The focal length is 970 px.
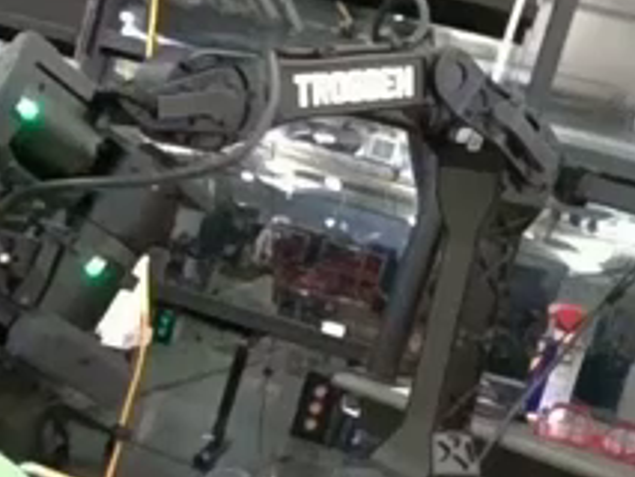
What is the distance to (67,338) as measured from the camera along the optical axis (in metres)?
0.519

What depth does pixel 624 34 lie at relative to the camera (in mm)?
3410

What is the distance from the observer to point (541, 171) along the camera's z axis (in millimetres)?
707

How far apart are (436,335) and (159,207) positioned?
0.855 ft

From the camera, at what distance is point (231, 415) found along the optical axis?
138.04 inches

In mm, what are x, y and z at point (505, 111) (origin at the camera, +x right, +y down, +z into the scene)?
(123, -83, 688)

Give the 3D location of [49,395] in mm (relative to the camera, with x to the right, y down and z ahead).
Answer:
(-155, 89, 534)

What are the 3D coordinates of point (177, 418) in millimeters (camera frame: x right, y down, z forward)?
(-526, 670, 3509)

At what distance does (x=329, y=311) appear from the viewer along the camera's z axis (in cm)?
349.9

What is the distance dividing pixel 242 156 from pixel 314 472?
10.038 feet

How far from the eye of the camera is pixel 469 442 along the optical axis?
73.2 centimetres

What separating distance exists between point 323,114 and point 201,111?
8.5 centimetres

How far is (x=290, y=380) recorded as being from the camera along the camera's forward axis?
3.496m

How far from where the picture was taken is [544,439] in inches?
48.73

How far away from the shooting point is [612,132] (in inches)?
133.94
